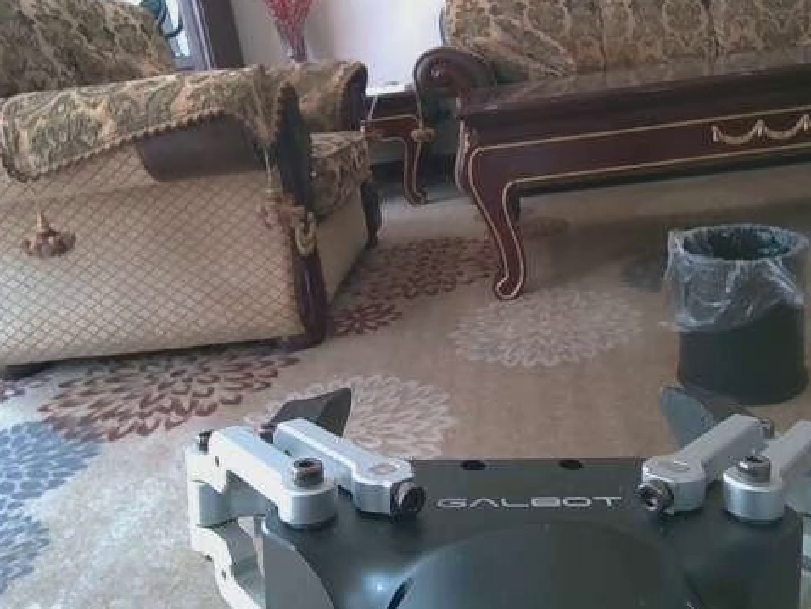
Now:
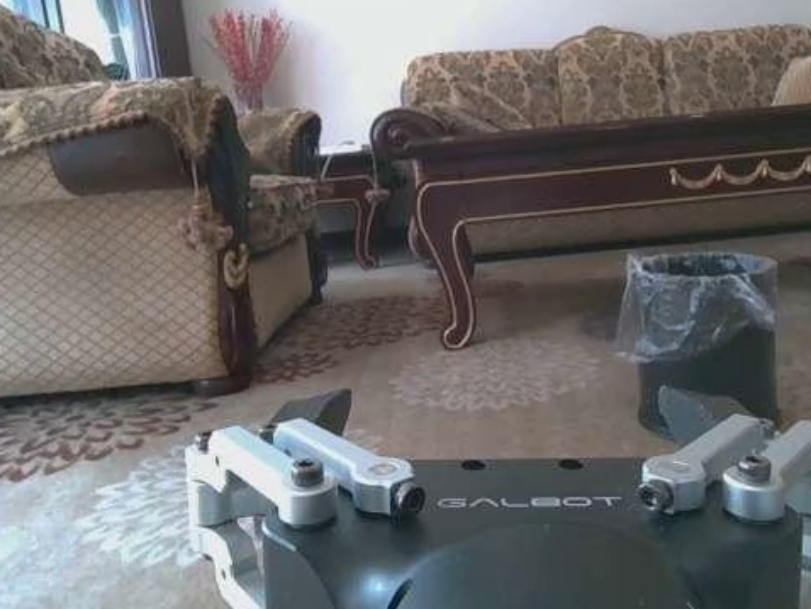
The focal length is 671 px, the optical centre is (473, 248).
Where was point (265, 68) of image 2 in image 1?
[304, 3]
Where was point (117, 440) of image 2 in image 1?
[219, 395]
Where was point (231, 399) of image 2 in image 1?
[310, 353]
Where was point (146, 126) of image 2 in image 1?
[222, 121]
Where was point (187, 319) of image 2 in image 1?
[268, 286]
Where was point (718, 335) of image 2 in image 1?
[751, 311]
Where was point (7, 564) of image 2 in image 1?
[157, 512]
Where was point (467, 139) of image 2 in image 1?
[512, 105]
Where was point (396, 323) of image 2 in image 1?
[449, 269]
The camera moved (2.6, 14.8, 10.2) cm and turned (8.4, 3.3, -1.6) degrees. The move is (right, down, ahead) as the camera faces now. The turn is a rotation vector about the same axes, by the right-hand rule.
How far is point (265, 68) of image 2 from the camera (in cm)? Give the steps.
Same point in image 1: (304, 3)
Lens distortion: small
With the camera's turn undone = (304, 3) rotated by (-8.4, -3.3, 1.6) degrees = (276, 102)
Shift in y = 102 − 68 = 34 px
Pixels from centre = 102 − 248 = -146 px
Depth = (focal length × move down − pixels from centre × move ahead) / shift = (671 × 14.8 − (-146) × 10.2) / 34 = (9930.8 − (-1489.2)) / 34 = 11420 / 34 = 335.9 cm
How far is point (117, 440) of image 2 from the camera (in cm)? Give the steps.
Same point in image 1: (219, 395)
Lens distortion: small
With the camera's turn undone = (219, 395) rotated by (-8.4, -3.3, 1.6) degrees = (155, 499)
Shift in y = 499 − 440 = 59 px
Pixels from centre = 499 − 248 = 251 px
Depth = (focal length × move down − pixels from centre × move ahead) / shift = (671 × 14.8 − 251 × 10.2) / 59 = (9930.8 − 2560.2) / 59 = 7370.6 / 59 = 124.9 cm
